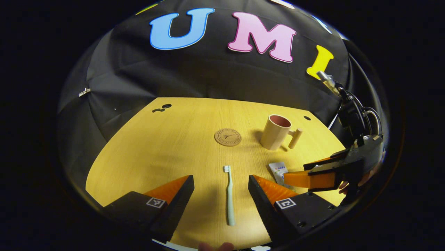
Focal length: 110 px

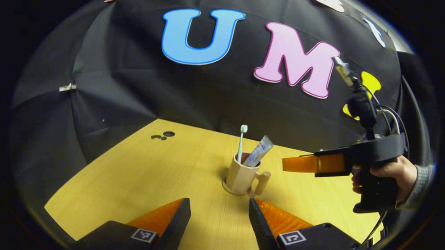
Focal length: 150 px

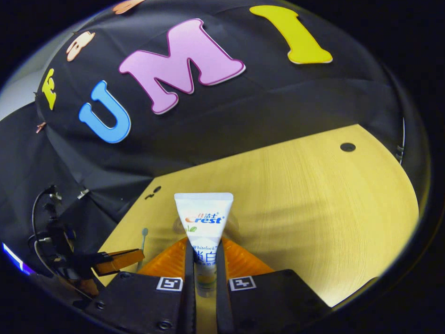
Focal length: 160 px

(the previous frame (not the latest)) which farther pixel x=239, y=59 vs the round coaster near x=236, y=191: Pixel x=239, y=59
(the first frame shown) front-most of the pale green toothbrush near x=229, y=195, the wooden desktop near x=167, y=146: The pale green toothbrush
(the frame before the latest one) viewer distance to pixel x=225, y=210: 29 cm
